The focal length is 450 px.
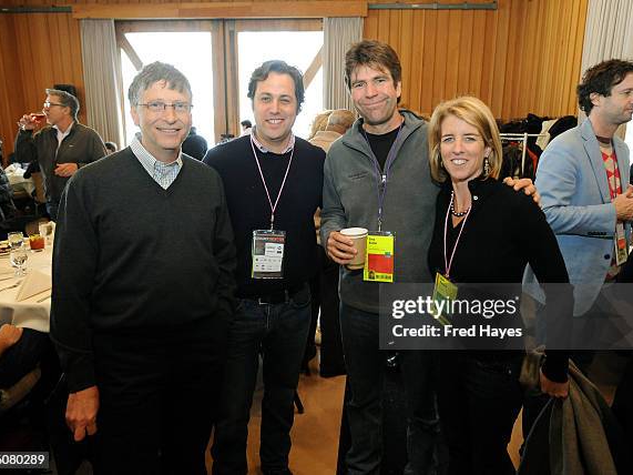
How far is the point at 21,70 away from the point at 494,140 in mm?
9448

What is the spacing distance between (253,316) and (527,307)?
1.27 metres

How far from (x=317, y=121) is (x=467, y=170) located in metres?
2.60

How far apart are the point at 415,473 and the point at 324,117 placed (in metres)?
2.95

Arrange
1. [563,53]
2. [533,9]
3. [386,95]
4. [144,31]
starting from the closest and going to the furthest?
[386,95]
[563,53]
[533,9]
[144,31]

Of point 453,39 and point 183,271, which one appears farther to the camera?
point 453,39

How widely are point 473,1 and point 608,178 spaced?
6.52 meters

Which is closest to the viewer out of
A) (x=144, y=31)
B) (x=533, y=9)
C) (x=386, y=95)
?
(x=386, y=95)

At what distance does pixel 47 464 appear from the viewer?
6.61 ft

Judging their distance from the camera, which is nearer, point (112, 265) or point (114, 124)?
point (112, 265)

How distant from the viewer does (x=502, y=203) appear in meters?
1.35

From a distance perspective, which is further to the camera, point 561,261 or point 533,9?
point 533,9

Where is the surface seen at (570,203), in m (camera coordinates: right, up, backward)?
(1.12, 0.15, -1.98)

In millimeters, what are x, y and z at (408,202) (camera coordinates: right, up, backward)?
(331, 126, -1612)

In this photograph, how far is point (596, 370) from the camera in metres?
3.03

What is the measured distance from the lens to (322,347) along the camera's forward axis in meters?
2.96

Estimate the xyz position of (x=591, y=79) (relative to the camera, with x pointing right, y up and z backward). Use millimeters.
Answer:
(1253, 720, -2041)

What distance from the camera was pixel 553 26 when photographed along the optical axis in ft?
19.6

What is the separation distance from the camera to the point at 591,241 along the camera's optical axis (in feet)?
6.48

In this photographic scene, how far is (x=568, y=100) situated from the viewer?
5415 millimetres

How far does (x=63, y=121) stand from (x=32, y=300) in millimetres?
2425

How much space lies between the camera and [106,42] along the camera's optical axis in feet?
25.9

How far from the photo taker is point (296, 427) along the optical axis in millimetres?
2512
